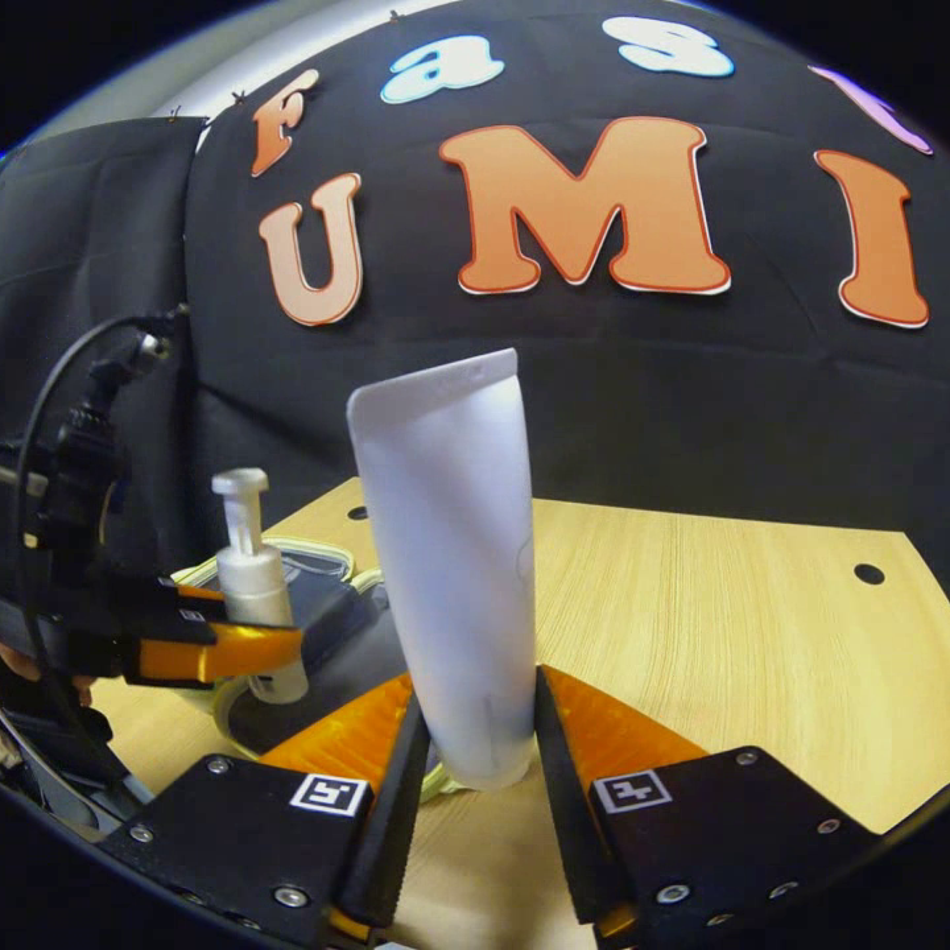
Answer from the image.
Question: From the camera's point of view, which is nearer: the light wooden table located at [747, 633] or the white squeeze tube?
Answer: Closer: the white squeeze tube

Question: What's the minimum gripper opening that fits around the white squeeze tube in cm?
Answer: I'd put it at 3.4 centimeters.

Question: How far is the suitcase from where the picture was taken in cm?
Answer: I'd say 39.6 centimeters.

